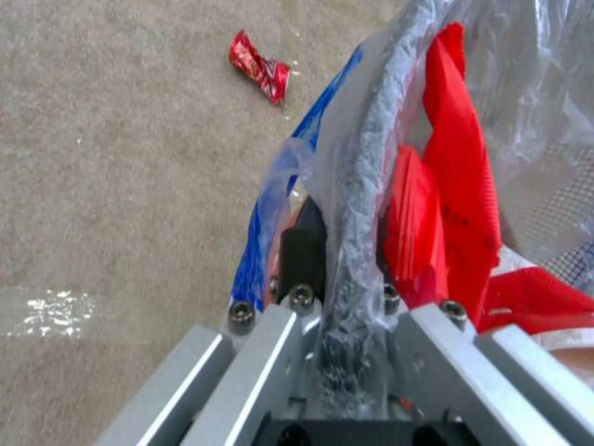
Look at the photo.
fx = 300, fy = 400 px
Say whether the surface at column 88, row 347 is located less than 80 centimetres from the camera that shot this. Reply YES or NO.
YES

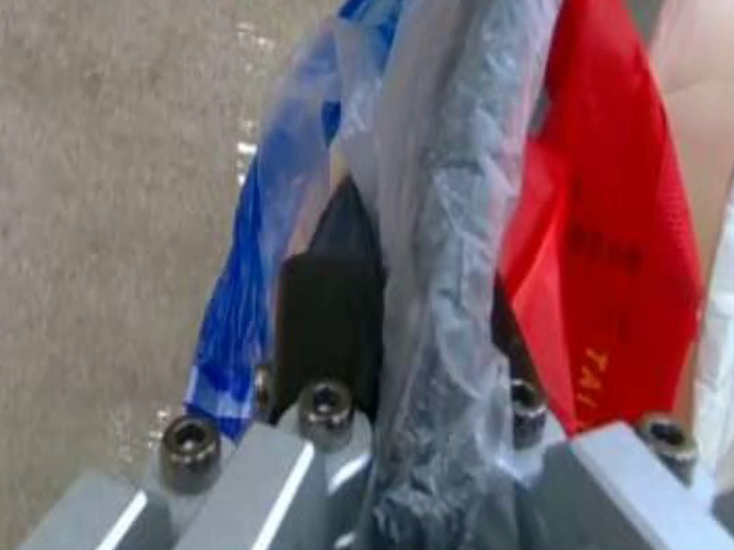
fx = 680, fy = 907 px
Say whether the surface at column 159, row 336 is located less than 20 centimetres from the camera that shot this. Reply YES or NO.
NO

